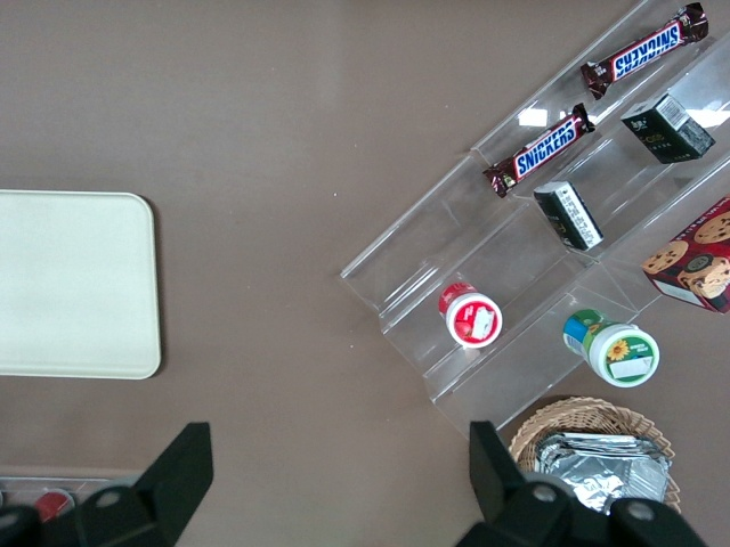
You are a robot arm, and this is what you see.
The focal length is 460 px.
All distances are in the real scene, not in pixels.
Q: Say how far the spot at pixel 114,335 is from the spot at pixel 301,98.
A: 41.4 centimetres
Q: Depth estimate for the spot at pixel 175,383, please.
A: 64.6 centimetres
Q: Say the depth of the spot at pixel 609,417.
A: 61.2 centimetres
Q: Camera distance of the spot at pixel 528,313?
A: 59.8 centimetres
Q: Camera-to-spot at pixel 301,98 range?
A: 57.5 centimetres
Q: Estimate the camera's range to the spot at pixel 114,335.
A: 63.3 centimetres
